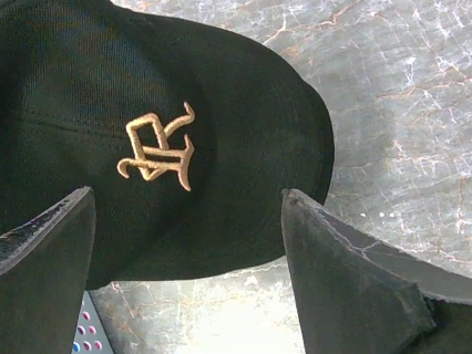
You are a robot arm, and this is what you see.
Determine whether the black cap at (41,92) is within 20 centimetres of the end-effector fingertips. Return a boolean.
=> True
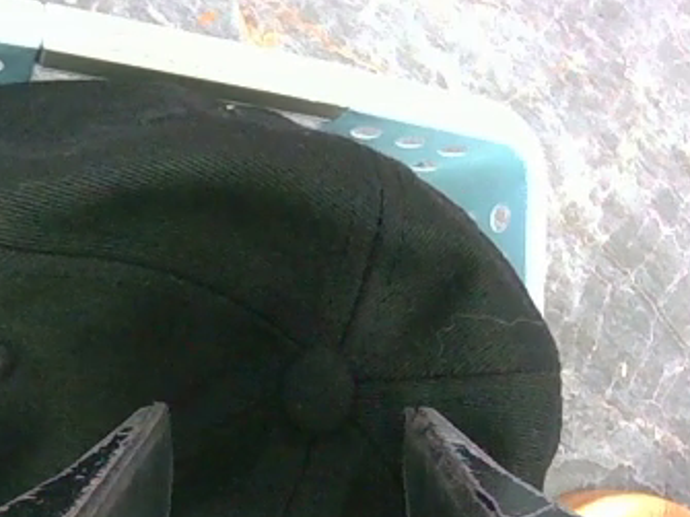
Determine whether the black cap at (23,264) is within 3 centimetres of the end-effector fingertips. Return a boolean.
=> False
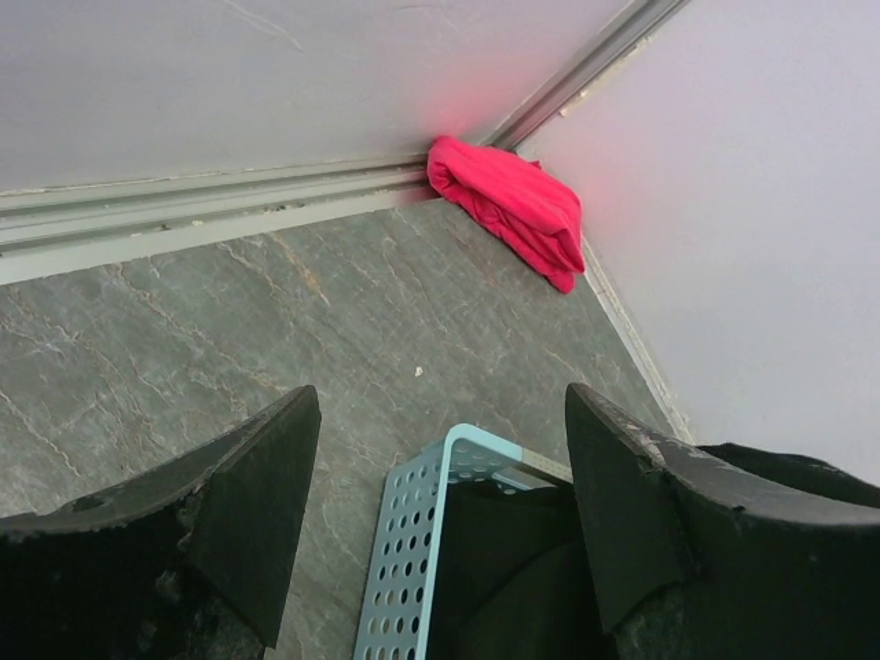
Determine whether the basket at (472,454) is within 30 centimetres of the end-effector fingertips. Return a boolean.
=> True
